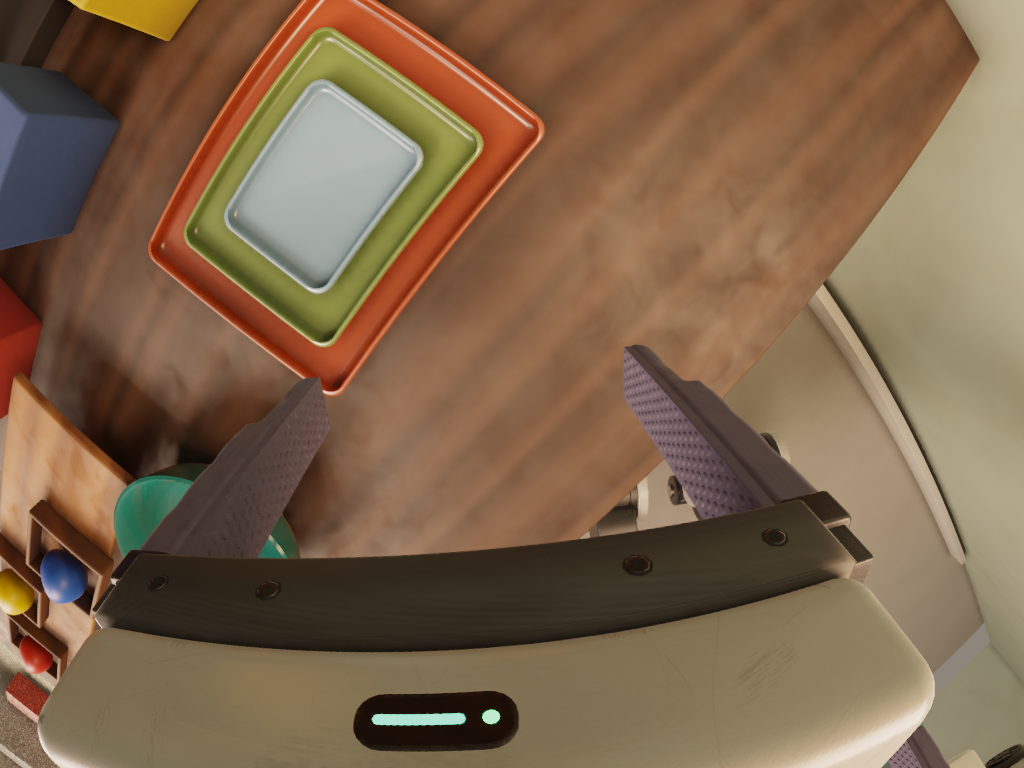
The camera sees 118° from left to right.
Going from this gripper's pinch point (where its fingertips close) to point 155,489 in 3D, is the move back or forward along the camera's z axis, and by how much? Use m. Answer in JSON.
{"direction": "forward", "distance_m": 0.082}

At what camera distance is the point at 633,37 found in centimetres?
23.1

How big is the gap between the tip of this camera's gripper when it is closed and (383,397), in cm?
11.4

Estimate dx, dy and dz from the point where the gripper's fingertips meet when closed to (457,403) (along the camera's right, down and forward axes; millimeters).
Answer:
(-17, 11, 99)

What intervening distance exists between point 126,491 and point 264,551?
0.119 metres

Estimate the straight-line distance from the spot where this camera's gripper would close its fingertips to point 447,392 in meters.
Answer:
0.099

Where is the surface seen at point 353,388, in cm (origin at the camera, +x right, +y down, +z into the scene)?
(-9.9, 0.3, 29.9)

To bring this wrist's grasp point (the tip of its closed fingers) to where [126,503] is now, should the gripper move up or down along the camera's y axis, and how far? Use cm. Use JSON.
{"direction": "down", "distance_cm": 8.0}

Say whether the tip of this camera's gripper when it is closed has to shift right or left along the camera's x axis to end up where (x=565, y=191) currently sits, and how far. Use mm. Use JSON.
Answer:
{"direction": "right", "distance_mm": 47}

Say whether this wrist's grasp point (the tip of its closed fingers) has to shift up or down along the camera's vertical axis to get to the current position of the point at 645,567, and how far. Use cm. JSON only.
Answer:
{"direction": "down", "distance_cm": 2.6}

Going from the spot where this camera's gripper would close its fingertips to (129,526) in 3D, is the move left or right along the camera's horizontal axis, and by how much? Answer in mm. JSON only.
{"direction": "left", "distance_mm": 260}

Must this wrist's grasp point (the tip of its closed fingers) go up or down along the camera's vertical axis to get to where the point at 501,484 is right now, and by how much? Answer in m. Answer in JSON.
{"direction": "down", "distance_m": 0.066}

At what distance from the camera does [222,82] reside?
223 millimetres

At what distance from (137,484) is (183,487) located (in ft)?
0.185

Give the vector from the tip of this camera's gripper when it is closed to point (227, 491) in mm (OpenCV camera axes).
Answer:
(-61, 28, -90)

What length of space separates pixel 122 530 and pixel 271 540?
132 millimetres

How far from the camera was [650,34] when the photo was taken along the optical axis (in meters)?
0.230

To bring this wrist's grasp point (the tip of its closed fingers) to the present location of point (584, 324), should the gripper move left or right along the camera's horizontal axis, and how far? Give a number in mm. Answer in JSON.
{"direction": "right", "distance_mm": 60}

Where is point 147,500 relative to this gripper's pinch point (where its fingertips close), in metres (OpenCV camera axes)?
(-0.249, 0.083, 0.080)

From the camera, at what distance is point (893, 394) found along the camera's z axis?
112.2 centimetres
